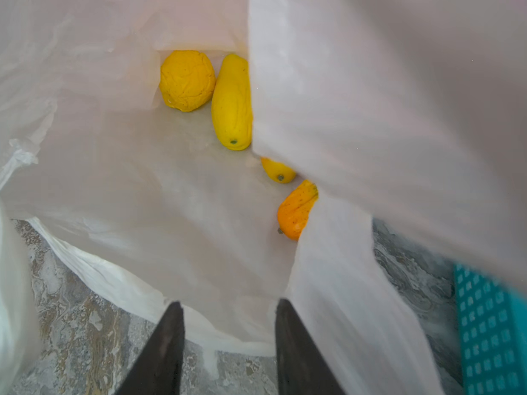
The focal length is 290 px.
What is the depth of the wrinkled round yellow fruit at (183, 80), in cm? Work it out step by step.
Real span ≈ 6.6 cm
Opposite edges: (160, 78), (215, 84)
Span in pixels = √((215 − 160)² + (84 − 78)²) = 55 px
Depth = focal length × real span ÷ span in pixels = 290 × 6.6 ÷ 55 = 34.8 cm
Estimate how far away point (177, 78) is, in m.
0.336
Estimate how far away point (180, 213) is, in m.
0.294
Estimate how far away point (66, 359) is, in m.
0.221
